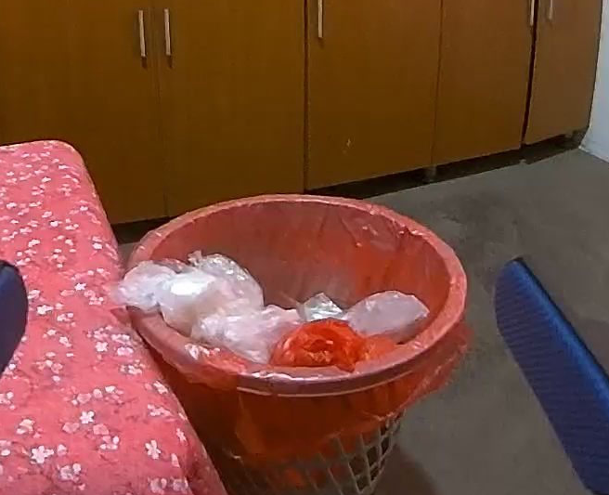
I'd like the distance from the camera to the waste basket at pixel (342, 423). roughly 39.2 centimeters
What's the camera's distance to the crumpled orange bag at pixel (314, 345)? roughly 38.7 centimeters
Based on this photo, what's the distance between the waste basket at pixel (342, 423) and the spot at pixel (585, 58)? roughly 183.5 centimeters
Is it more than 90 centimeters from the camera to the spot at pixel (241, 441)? no
